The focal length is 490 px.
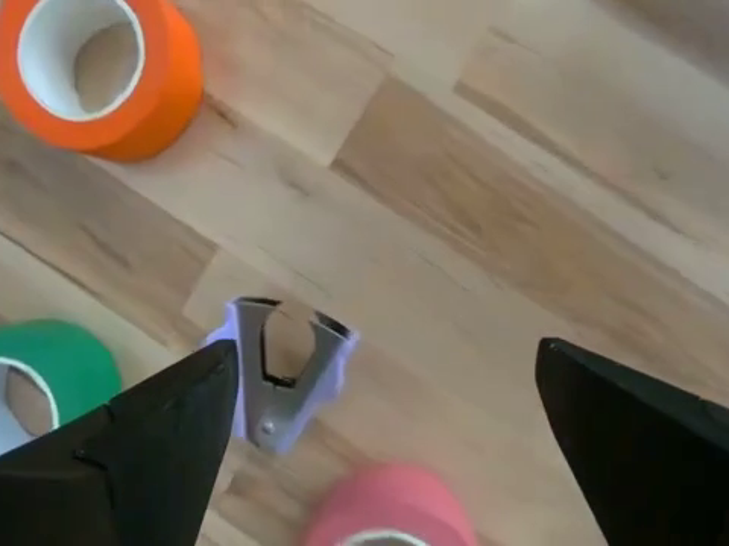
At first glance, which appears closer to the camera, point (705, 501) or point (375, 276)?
point (705, 501)

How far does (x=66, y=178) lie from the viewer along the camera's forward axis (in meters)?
0.183

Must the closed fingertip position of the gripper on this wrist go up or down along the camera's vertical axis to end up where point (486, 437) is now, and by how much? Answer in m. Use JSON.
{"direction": "down", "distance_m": 0.041}

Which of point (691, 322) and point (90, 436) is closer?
point (90, 436)

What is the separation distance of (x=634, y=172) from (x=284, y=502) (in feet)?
0.567

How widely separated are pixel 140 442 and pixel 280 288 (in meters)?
0.116

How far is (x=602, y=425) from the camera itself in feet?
0.277

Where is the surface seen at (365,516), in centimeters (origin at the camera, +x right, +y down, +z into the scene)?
(0.0, 7.8, 15.6)

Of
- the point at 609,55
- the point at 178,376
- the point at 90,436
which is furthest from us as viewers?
the point at 609,55

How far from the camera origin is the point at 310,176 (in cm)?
17.5

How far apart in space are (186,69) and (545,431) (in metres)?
0.177

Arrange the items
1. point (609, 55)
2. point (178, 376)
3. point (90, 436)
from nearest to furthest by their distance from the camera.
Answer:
point (90, 436) → point (178, 376) → point (609, 55)

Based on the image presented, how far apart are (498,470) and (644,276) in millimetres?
85

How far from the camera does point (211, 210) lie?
17.9 cm

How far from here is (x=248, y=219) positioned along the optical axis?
0.584 ft

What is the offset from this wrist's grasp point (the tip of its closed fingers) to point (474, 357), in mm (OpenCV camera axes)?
(32, 11, 66)

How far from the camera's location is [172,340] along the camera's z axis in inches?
7.26

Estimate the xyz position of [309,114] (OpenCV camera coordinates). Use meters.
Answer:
(-0.020, -0.056, 0.173)

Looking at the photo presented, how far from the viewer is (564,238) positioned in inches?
6.67

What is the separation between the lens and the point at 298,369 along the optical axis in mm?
181

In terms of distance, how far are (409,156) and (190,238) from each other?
86mm

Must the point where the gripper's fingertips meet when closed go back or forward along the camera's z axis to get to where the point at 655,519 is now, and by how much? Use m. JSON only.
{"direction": "back", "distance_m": 0.036}

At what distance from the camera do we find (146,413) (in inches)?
2.72

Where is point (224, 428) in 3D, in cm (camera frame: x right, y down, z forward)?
(-2.7, 3.0, 9.4)

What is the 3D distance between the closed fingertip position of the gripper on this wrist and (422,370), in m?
0.071

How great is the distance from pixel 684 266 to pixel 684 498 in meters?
0.122
